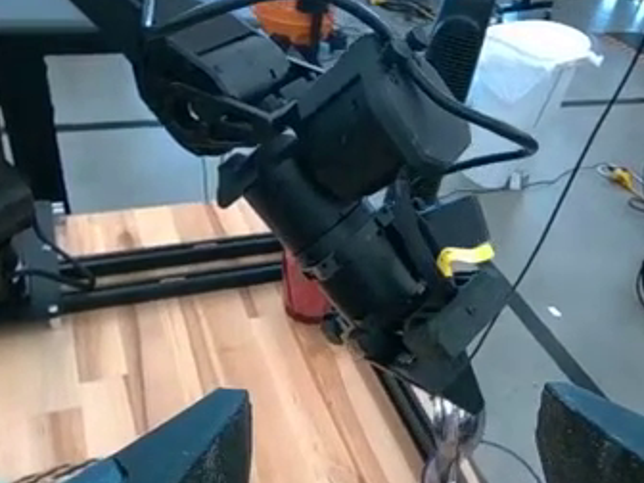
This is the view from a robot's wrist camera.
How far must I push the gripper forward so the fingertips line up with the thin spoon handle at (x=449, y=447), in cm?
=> 27.8 cm
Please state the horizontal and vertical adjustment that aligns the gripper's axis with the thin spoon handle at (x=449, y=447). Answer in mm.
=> 63 mm to the right, 200 mm down
